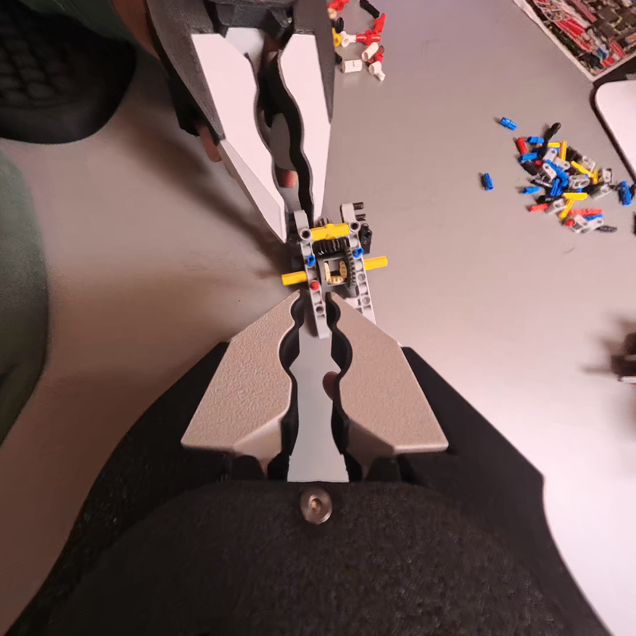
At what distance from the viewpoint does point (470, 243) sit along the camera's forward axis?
21.8cm

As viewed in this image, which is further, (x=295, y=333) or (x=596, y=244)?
(x=596, y=244)

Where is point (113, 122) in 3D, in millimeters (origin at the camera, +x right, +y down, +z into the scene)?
(-158, -151, 206)

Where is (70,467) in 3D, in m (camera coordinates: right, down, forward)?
(-0.142, 0.086, 0.153)

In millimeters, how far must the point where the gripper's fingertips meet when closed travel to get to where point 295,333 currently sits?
54

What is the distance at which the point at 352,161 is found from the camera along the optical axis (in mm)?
223

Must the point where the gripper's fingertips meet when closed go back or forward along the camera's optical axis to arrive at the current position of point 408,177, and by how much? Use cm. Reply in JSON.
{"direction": "forward", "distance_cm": 7.3}

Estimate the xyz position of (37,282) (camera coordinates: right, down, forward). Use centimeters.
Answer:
(-17.9, -2.3, 17.1)

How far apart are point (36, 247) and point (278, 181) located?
0.171 m

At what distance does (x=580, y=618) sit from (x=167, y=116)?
1.029 feet

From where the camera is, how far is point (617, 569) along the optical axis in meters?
0.176

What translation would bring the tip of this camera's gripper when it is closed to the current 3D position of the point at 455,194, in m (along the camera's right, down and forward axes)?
(0.118, -0.091, 0.075)

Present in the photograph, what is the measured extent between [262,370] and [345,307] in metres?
0.049

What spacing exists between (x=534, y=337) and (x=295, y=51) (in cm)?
24.7

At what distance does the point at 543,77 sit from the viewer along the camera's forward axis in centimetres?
27.2

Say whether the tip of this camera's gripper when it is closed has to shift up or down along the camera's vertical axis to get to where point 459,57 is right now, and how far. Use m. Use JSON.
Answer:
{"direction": "up", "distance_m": 0.244}

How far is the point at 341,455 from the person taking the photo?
172 millimetres

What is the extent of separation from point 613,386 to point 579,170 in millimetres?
192

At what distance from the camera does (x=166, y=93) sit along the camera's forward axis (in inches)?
8.64

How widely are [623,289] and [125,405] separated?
15.30 inches

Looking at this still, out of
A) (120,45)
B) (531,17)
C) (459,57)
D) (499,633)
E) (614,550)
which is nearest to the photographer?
(499,633)

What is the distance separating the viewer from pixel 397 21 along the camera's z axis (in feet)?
0.876

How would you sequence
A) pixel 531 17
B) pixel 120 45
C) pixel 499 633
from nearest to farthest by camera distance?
pixel 499 633
pixel 120 45
pixel 531 17

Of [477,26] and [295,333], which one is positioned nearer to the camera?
[295,333]

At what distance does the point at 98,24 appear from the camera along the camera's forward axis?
0.619 feet

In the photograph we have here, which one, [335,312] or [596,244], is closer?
[335,312]

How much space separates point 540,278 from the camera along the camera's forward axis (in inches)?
8.59
